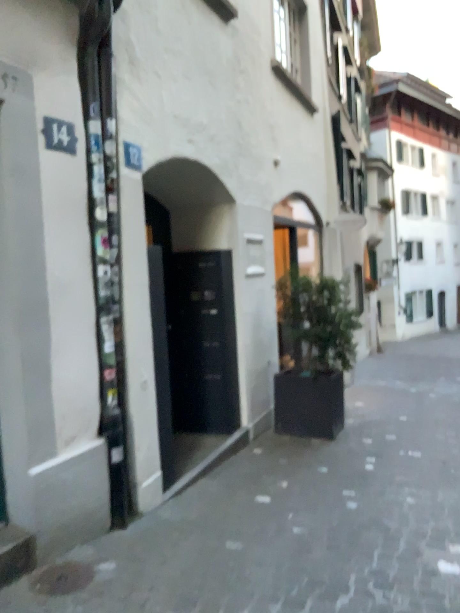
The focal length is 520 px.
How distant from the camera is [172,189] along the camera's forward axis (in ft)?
14.8

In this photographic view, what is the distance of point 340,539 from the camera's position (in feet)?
9.45

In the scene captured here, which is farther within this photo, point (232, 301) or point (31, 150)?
point (232, 301)

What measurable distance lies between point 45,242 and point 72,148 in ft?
1.85

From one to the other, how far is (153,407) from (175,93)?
2229 mm

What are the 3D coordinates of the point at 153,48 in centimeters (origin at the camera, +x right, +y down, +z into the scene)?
(-50, -168, 346)

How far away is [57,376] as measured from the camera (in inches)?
104

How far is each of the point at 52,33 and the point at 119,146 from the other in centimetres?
69

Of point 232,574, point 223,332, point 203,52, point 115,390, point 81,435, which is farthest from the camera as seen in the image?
point 223,332

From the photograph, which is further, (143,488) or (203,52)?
(203,52)

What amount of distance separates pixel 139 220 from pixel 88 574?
194 centimetres

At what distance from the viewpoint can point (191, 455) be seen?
4.23m

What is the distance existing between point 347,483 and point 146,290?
6.75 feet

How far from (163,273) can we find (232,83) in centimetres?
185

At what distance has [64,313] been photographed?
2.70 m

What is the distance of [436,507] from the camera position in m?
3.37

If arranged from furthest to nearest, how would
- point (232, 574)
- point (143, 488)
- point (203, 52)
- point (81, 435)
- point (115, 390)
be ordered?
point (203, 52) > point (143, 488) > point (115, 390) > point (81, 435) > point (232, 574)

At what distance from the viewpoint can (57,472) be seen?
2586 mm

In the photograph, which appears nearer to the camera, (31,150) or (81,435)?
(31,150)

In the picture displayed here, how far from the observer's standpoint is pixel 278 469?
4129mm

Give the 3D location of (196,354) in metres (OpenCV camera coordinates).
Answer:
(-0.30, 0.50, 4.72)

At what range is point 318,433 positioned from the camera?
16.4ft

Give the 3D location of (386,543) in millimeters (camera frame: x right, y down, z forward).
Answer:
(858, 1335, 2836)
